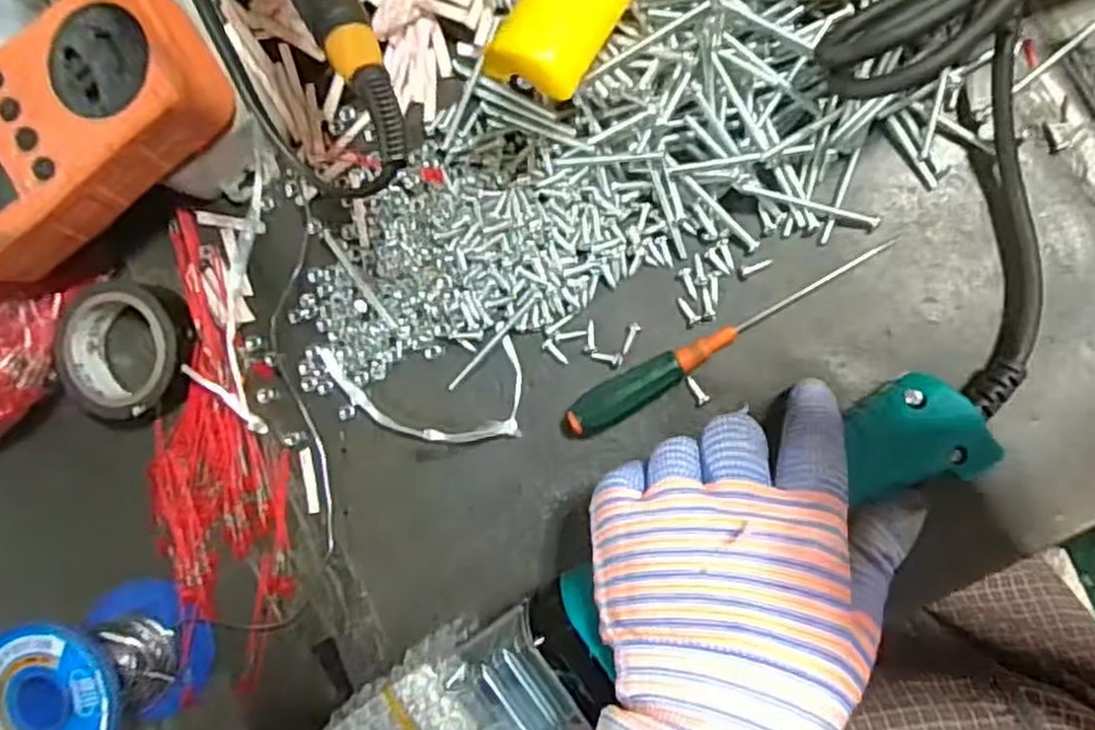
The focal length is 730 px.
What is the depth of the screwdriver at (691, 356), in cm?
29.8
